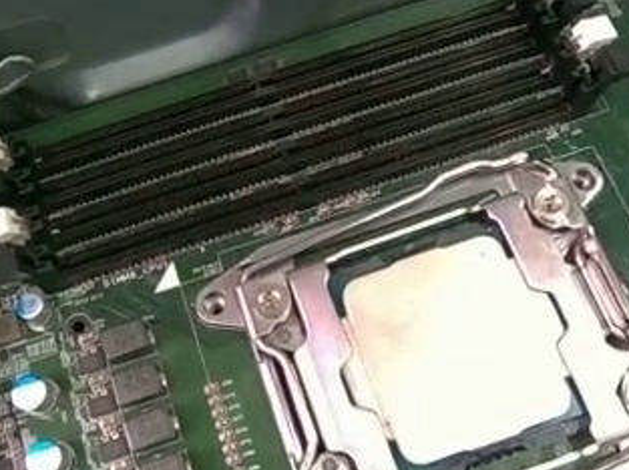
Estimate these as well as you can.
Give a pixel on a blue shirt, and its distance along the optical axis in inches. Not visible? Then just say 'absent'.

absent

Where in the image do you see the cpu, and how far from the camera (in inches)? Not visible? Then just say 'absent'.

(461, 348), 6.8 inches

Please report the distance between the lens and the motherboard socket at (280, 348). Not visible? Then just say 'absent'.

7.1 inches

